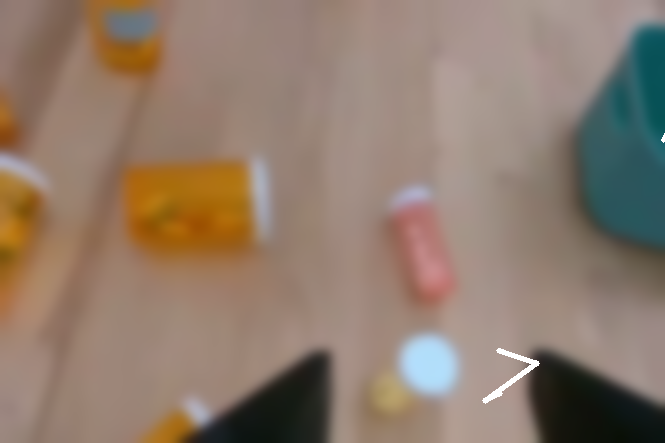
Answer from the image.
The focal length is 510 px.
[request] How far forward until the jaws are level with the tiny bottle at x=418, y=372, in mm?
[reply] 91 mm
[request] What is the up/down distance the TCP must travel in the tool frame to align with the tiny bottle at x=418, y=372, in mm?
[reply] down: 54 mm
